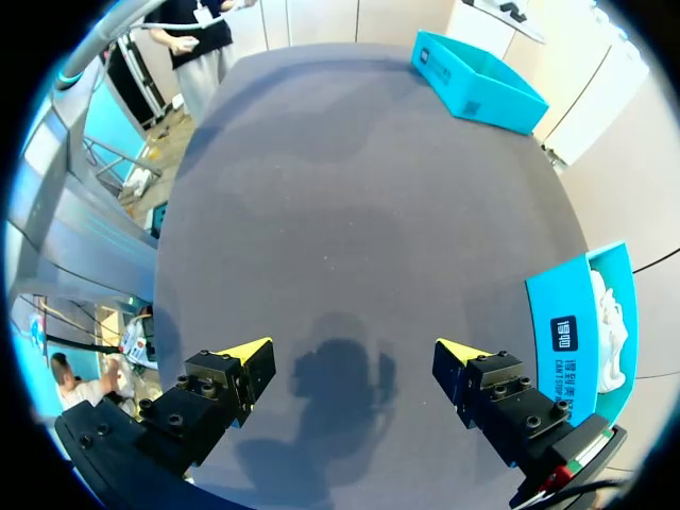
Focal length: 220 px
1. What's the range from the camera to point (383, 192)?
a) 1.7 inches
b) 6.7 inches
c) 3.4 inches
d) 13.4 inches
d) 13.4 inches
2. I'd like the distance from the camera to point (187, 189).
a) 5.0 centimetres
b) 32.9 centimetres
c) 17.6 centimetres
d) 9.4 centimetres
b) 32.9 centimetres
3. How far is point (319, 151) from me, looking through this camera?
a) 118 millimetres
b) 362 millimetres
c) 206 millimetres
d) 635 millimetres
b) 362 millimetres
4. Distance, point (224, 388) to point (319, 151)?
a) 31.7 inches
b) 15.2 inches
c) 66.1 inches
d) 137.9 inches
b) 15.2 inches
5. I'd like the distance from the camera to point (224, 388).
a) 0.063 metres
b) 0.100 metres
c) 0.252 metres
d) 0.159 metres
a) 0.063 metres
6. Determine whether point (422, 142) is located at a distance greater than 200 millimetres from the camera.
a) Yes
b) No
a) Yes
